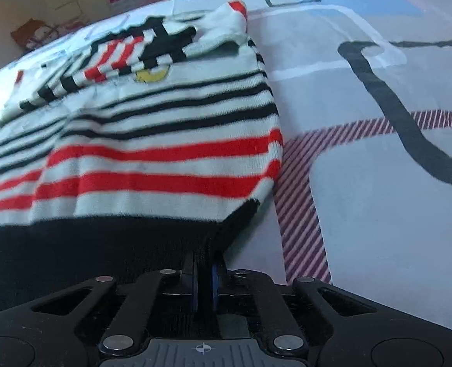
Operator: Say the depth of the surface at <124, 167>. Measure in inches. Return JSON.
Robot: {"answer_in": 9.1}
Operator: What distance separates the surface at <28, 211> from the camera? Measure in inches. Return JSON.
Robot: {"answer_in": 8.6}
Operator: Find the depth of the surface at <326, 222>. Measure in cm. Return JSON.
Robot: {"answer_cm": 17.6}
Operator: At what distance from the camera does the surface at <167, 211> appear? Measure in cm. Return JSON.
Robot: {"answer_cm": 19.6}
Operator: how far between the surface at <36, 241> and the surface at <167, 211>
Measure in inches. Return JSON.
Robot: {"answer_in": 4.5}
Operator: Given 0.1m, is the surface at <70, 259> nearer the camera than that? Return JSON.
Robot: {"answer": false}
